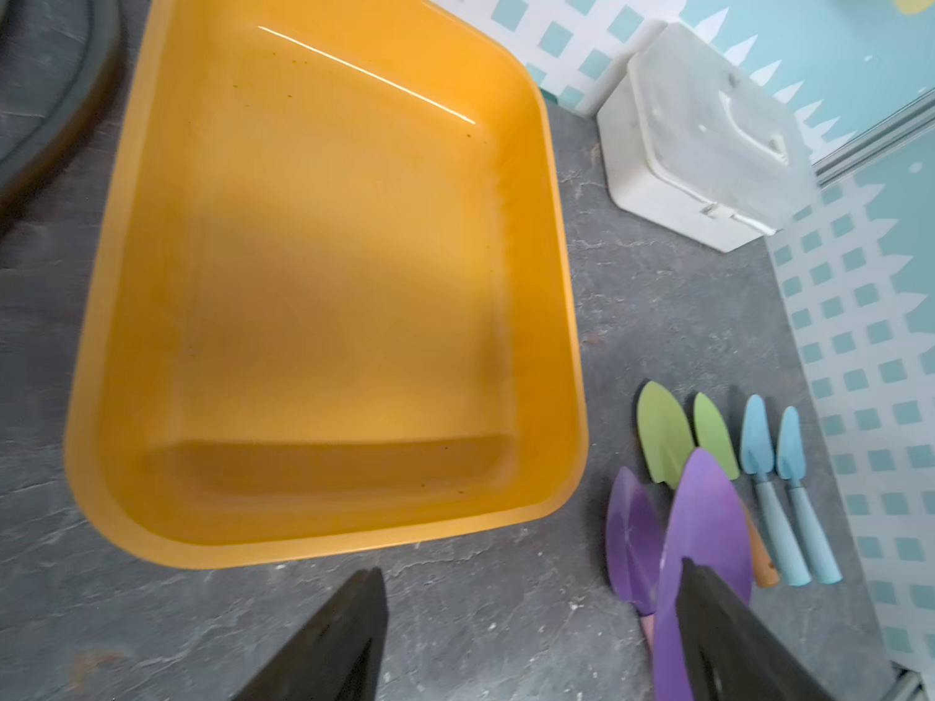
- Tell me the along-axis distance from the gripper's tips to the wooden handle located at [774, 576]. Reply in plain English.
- Looking down the gripper's axis, the fingertips are behind the wooden handle located at [774, 576] by 21.8 centimetres.
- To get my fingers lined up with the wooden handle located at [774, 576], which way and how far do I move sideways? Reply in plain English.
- With respect to the gripper tips, the lateral displacement of the wooden handle located at [774, 576] is 25.0 centimetres right.
